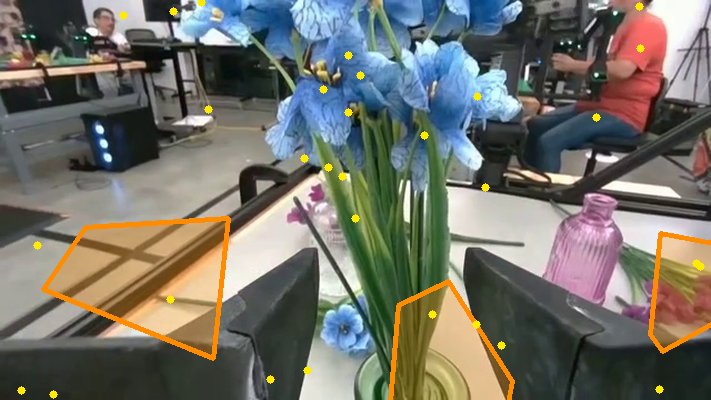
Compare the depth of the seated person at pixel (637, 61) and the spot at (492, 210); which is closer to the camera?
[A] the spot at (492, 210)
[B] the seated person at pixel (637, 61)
A
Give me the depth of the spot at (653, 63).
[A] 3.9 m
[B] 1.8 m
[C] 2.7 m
B
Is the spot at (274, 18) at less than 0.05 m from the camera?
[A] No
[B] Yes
A
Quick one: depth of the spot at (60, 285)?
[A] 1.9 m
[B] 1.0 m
A
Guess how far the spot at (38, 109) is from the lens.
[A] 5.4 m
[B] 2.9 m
B
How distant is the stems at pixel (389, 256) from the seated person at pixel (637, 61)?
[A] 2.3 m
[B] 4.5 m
A
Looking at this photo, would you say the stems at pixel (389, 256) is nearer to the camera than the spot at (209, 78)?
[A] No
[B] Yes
B
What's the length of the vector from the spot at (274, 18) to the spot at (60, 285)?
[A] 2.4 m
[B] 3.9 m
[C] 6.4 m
A
